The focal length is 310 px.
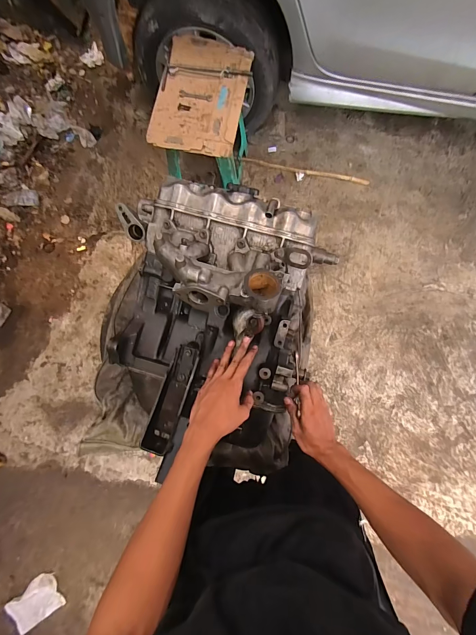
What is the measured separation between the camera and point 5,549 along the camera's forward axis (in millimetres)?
1149

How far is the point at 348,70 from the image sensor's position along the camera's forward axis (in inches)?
42.44

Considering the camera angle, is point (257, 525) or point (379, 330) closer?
point (257, 525)

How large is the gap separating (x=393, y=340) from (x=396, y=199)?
0.658 meters

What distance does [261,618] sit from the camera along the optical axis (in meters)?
0.266

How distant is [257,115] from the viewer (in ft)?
4.411

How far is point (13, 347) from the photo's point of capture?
4.326 feet

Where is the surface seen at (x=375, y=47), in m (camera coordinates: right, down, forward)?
(0.452, -0.889, 1.012)

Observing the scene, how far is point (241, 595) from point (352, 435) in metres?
1.075

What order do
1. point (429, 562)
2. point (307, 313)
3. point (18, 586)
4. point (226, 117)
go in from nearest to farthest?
1. point (429, 562)
2. point (307, 313)
3. point (226, 117)
4. point (18, 586)

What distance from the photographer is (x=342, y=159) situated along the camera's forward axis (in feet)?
4.820

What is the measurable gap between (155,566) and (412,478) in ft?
3.934

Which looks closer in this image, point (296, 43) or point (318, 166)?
point (296, 43)

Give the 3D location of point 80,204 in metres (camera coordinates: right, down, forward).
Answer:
(-0.725, -0.520, 1.416)

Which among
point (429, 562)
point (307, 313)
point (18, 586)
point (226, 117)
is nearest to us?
point (429, 562)

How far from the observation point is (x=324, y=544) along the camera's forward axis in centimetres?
36.9

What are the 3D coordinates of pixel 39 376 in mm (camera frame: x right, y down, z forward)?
(-827, 247, 1283)

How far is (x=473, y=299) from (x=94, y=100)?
1968 millimetres

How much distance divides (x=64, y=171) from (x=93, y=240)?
1.185ft

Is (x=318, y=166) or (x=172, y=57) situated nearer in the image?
(x=172, y=57)

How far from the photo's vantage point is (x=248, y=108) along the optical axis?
50.25 inches

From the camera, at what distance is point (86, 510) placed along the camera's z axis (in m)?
1.182

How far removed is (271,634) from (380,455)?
1.139 meters
